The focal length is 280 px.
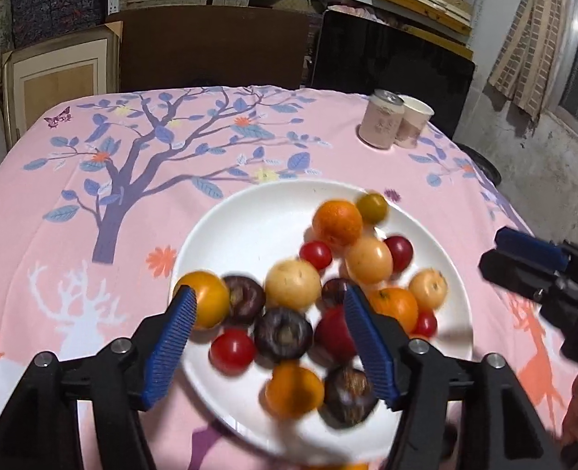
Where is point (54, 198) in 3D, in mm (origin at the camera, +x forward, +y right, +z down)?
(246, -273, -40)

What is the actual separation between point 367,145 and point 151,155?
1.129 feet

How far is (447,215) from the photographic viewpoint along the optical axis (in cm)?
36.3

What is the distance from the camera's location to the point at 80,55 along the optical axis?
75.4 cm

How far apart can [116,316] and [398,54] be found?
145.9 cm

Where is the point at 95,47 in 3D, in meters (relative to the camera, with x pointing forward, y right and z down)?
(0.767, -0.784, -0.766)

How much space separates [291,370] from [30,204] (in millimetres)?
330

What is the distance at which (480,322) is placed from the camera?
0.246 meters

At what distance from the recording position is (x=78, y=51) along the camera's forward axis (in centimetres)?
74.3

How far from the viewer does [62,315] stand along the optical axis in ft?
0.552

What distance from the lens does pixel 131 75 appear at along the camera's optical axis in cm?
93.7

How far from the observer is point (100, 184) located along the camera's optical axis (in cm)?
27.8

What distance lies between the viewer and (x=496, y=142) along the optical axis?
126.2cm

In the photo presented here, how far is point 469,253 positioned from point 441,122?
1484 mm

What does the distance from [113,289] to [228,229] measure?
0.376ft

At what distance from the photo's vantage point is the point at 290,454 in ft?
0.414

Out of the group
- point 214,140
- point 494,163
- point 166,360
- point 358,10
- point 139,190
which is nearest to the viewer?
point 166,360

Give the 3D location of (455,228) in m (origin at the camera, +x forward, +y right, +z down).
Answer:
(0.346, 0.232, -0.006)

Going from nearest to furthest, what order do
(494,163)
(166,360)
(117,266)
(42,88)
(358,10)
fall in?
1. (166,360)
2. (117,266)
3. (42,88)
4. (358,10)
5. (494,163)

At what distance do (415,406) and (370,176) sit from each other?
14.56 inches

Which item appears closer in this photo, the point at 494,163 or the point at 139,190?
the point at 139,190

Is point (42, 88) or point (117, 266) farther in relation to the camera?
point (42, 88)

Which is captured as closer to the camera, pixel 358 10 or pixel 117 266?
pixel 117 266
